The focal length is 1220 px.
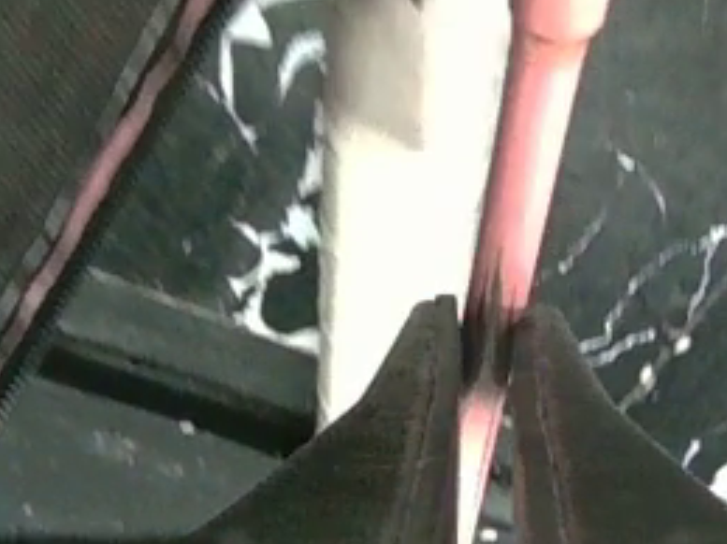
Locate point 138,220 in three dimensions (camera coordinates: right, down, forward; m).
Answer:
(-0.043, -0.011, 0.241)

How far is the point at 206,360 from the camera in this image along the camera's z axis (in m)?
0.267

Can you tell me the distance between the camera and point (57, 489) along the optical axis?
29.9 centimetres

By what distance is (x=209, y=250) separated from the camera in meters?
0.244

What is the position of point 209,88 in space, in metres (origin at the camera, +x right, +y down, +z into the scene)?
(-0.027, -0.033, 0.220)

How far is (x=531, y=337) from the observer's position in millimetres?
128

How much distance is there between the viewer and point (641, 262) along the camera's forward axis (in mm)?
236

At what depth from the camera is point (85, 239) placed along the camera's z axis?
0.243 meters

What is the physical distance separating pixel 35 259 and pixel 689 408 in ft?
0.454

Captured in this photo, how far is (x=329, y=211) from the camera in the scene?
226 mm

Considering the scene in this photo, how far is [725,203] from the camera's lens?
8.85 inches

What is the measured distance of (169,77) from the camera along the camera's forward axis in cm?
21.9

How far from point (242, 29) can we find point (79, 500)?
5.43 inches

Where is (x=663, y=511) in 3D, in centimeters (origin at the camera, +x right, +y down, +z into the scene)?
(2.1, 1.7, 8.4)
